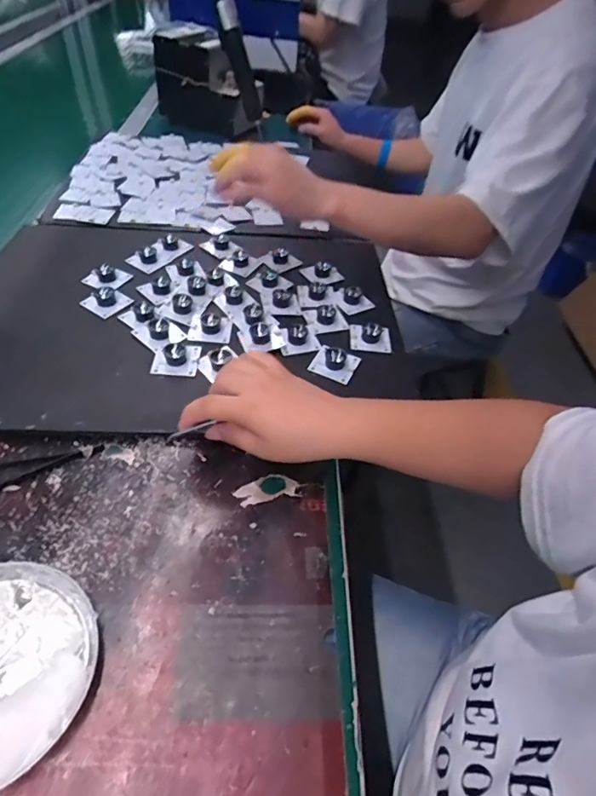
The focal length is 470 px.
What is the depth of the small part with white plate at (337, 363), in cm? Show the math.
Edge pixels: (315, 355), (353, 374)
Actual span ≈ 4.4 cm
Apparent span = √((353 − 315)² + (374 − 355)²) = 42 px
Distance from the camera = focal length × actual span ÷ apparent span = 470 × 4.4 ÷ 42 = 49.2 cm
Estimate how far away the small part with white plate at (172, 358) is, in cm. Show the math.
Edge pixels: (153, 359), (199, 359)
Actual span ≈ 4.7 cm
Apparent span = 199 − 153 = 46 px
Distance from the camera = focal length × actual span ÷ apparent span = 470 × 4.7 ÷ 46 = 48.0 cm
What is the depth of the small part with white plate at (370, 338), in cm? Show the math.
Edge pixels: (349, 338), (390, 338)
Actual span ≈ 4.5 cm
Apparent span = 390 − 349 = 41 px
Distance from the camera = focal length × actual span ÷ apparent span = 470 × 4.5 ÷ 41 = 51.6 cm
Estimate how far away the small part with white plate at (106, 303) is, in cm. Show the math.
Edge pixels: (79, 303), (133, 300)
Actual span ≈ 6.0 cm
Apparent span = √((133 − 79)² + (303 − 300)²) = 54 px
Distance from the camera = focal length × actual span ÷ apparent span = 470 × 6.0 ÷ 54 = 52.2 cm
